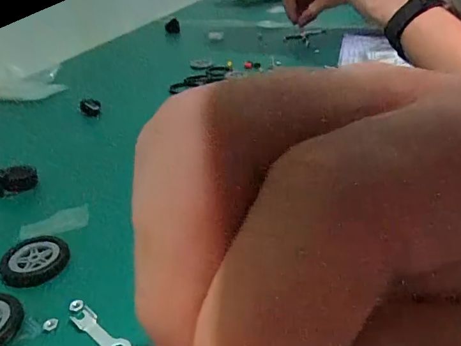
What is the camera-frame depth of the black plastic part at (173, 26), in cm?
78.6
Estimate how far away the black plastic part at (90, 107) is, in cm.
44.4
